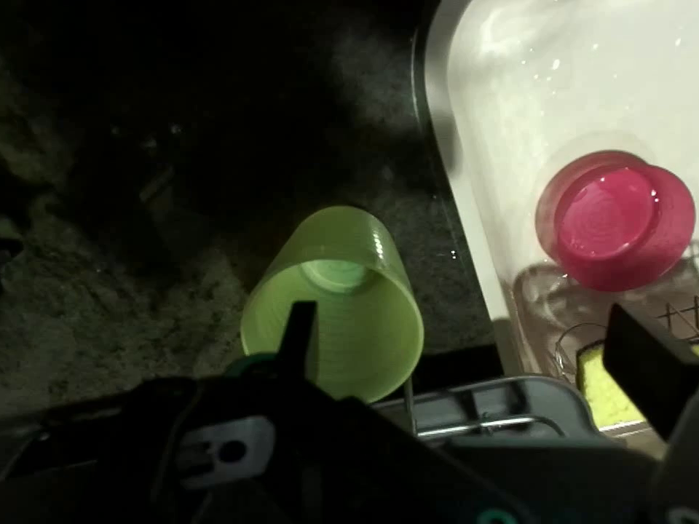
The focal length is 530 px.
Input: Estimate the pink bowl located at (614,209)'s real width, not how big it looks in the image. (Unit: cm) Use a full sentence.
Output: In reality, the pink bowl located at (614,209) is 13.3cm wide.
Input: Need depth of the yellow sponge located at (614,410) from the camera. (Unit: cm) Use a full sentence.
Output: The depth of the yellow sponge located at (614,410) is 40.4cm.
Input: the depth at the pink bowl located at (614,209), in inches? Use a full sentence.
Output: From where the picture was taken, the pink bowl located at (614,209) is about 19.8in away.
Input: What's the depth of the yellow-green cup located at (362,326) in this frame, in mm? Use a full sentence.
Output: Measured from the camera, the yellow-green cup located at (362,326) is 267mm away.
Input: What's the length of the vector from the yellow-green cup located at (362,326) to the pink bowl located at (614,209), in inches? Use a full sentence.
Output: The distance separating the yellow-green cup located at (362,326) and the pink bowl located at (614,209) is roughly 13.6in.
